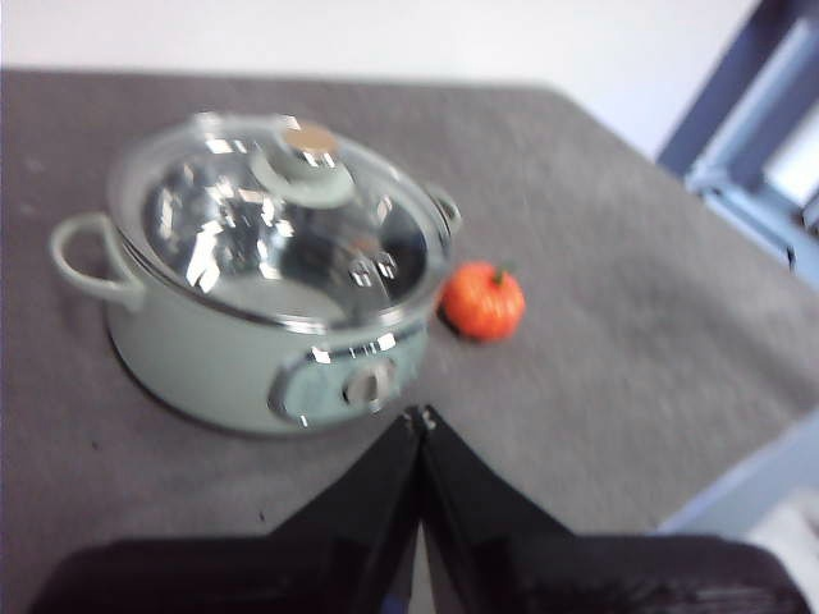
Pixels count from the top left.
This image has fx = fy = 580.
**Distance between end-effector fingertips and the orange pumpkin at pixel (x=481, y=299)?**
0.435m

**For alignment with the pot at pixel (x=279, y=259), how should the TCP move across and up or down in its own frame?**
0.127m left; 0.072m down

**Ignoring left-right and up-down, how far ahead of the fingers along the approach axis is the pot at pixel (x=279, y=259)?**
0.396m

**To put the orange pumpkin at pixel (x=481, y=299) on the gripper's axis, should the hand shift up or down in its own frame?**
down

